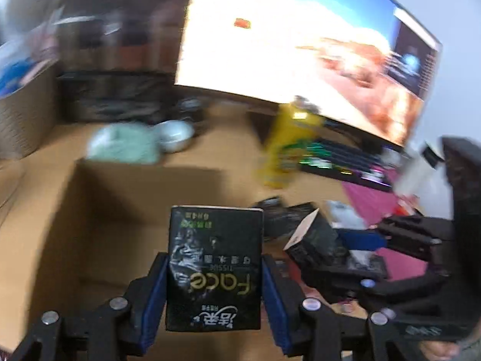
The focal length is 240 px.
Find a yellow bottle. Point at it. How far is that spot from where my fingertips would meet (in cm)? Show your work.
Where the fingertips would meet: at (211, 257), depth ≈ 13.1 cm
Yellow bottle: at (286, 145), depth ≈ 33.6 cm
Forward = object depth − fingertip depth = 33.6 − 13.1 = 20.5 cm
Right of the fingertips ≈ 11.1 cm
Down from the fingertips ≈ -11.0 cm
Total distance = √(forward² + right² + down²) = √(20.5² + 11.1² + (-11.0)²) = 25.8 cm
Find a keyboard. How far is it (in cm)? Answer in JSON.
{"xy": [346, 162], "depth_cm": 48.2}
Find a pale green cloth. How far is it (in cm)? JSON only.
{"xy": [125, 145], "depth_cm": 36.4}
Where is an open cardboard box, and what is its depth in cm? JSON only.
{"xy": [123, 220], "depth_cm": 29.6}
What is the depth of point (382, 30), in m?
0.27
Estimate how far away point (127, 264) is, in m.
0.27
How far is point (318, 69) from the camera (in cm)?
33.0
